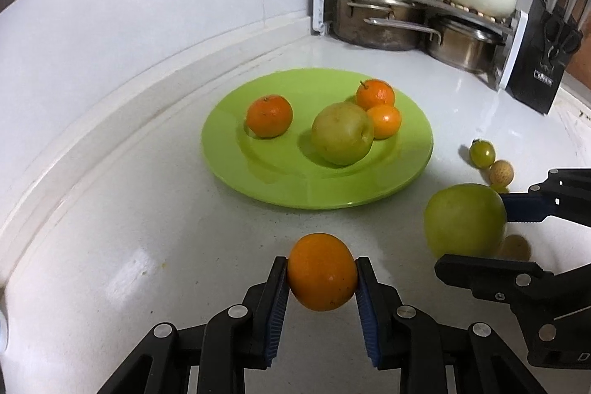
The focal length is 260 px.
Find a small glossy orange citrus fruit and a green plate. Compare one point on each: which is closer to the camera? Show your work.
Small glossy orange citrus fruit: at (320, 264), depth ~ 10.1 cm
Green plate: at (281, 171), depth ~ 20.3 cm
Depths: 10.1 < 20.3
Closer to the camera: small glossy orange citrus fruit
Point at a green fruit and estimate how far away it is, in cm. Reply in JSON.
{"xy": [466, 215], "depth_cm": 11.2}
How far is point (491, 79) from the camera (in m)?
0.402
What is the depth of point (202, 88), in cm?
31.7
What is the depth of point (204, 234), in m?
0.172
